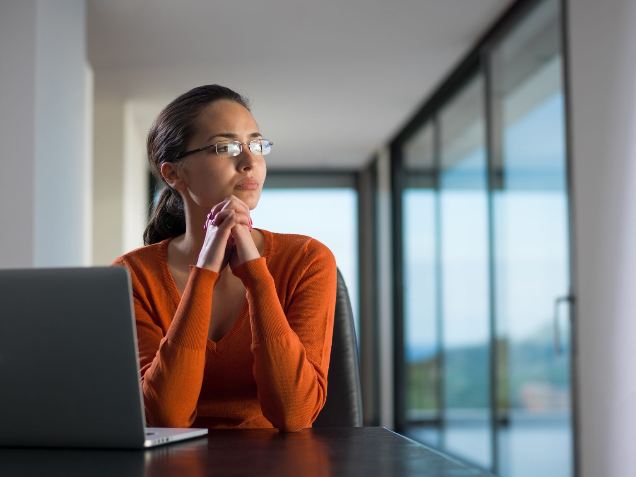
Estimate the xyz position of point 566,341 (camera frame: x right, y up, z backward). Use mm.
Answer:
(947, -394, -2654)

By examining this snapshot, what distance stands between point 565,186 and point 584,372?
0.70 m

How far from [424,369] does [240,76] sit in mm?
2521

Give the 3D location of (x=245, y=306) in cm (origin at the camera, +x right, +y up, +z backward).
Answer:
(-15, -14, -140)

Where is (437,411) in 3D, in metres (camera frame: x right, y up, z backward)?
(0.84, -1.23, -4.93)

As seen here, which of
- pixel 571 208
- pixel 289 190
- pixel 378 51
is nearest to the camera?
pixel 571 208

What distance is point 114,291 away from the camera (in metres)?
0.81

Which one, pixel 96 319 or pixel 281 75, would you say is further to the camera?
pixel 281 75

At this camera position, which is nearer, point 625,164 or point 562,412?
point 625,164

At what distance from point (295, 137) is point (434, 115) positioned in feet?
5.01

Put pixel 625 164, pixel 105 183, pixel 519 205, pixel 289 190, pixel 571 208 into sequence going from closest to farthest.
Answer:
pixel 625 164 < pixel 571 208 < pixel 519 205 < pixel 105 183 < pixel 289 190

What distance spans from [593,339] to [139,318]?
1612 millimetres

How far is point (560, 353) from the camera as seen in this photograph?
270 centimetres

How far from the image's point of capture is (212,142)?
5.01 feet

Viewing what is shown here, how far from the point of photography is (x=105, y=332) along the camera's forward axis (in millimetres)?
810

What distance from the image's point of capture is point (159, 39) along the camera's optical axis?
3742 millimetres

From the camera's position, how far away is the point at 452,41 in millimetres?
3809

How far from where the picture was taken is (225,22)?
353 centimetres

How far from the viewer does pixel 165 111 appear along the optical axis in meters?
1.65

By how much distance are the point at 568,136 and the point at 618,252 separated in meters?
0.57

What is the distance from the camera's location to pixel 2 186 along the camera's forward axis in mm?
2334

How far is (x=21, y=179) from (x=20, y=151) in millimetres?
100

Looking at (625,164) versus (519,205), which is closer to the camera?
(625,164)
